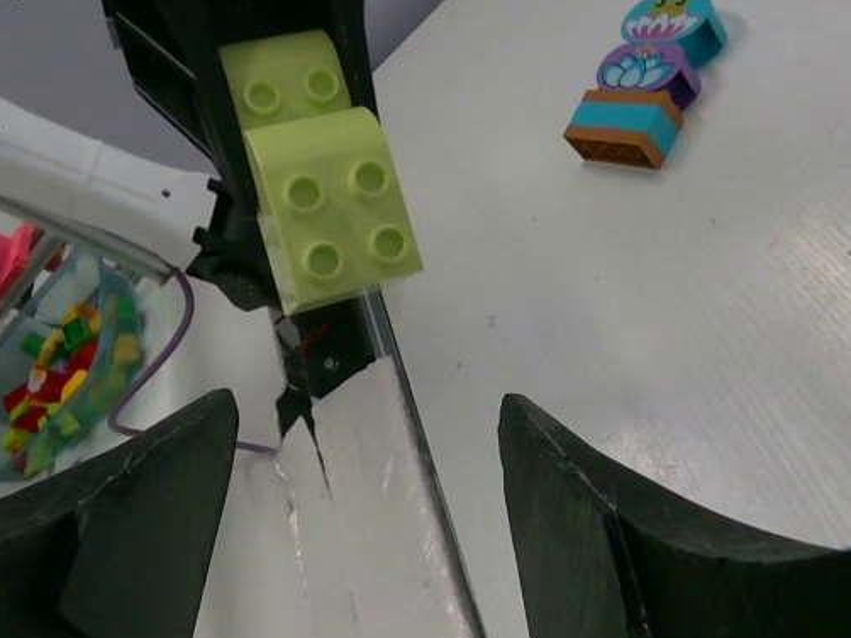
Suppose the lens faces south horizontally: is the purple lego near column 641, row 65 more to the west or east of the image centre? west
Which side of the purple lego near column 641, row 65 do I nudge, right or left, so it ends up farther from the middle of the image? left
If the photo were a map with north at the top, would the purple lego near column 641, row 65 be north of the lime green curved brick near column 336, row 229? yes
Someone says the purple lego near column 641, row 65 is farther from the camera than the lime green curved brick near column 336, row 229. Are they right? yes
